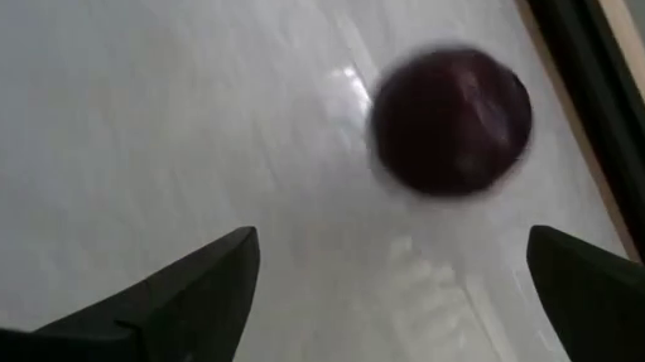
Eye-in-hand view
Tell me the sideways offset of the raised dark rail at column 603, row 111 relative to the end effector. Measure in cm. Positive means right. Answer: +12.2
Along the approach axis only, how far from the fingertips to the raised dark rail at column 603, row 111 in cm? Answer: 12.2
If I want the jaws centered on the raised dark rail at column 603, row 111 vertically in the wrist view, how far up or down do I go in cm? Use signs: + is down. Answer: -1.3
